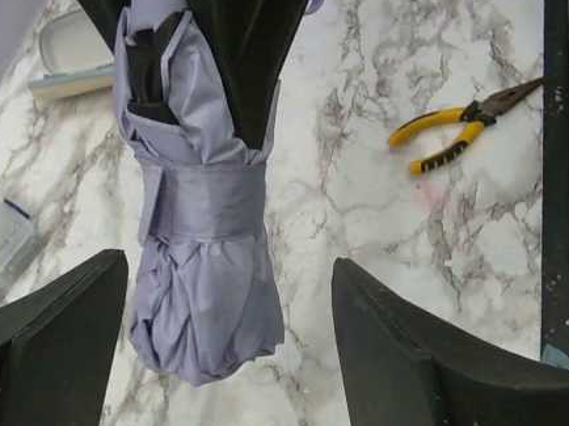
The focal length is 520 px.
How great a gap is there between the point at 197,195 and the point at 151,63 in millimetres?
53

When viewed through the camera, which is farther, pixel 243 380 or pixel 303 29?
pixel 303 29

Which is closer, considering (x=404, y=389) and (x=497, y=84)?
(x=404, y=389)

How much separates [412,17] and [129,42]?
48.5 centimetres

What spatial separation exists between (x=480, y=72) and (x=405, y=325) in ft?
1.701

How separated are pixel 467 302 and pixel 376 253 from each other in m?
0.087

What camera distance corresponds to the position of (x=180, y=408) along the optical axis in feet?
1.472

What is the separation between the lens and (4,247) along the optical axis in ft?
1.788

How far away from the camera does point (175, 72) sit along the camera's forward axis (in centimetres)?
18.1

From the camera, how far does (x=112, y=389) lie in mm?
469

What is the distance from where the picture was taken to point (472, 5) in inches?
23.47

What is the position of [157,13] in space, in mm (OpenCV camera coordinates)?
(-48, -75, 189)

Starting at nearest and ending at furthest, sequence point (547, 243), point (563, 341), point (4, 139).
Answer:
point (563, 341) < point (547, 243) < point (4, 139)

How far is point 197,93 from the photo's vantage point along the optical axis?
18.4 cm

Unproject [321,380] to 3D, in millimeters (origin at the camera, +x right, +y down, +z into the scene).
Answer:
(31, 141, 436)

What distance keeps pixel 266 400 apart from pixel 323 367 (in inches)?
2.18

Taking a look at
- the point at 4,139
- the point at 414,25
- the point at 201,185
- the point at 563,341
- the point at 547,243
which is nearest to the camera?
the point at 201,185

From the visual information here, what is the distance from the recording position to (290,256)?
1.629ft

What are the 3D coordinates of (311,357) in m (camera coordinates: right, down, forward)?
(0.022, 0.125, 0.448)

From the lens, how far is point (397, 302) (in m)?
0.109

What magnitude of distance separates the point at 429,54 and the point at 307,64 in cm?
13.6

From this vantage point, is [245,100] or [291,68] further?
[291,68]

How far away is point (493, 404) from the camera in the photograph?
5.5cm
